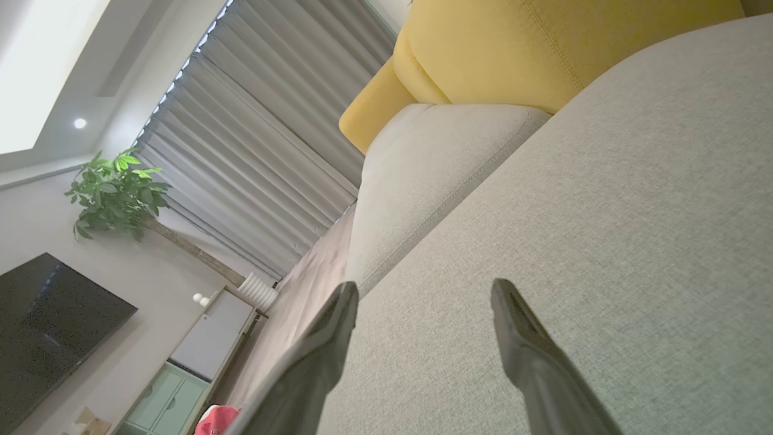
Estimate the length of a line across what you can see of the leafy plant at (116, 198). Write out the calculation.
Physical span: about 66.1 cm
Edge pixels: (116, 230), (118, 155)
Span in pixels = sqrt((118 - 116)^2 + (230 - 155)^2) = 75 px
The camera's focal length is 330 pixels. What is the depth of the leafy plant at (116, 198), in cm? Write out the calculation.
Distance from the camera = focal length * physical span / span in pixels = 330 * 66.1 / 75 = 290.8 cm
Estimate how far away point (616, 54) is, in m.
0.50
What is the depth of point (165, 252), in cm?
315.5
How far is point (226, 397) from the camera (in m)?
2.37
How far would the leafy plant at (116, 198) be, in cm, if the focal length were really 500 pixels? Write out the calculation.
Distance from the camera = focal length * physical span / span in pixels = 500 * 66.1 / 75 = 440.7 cm
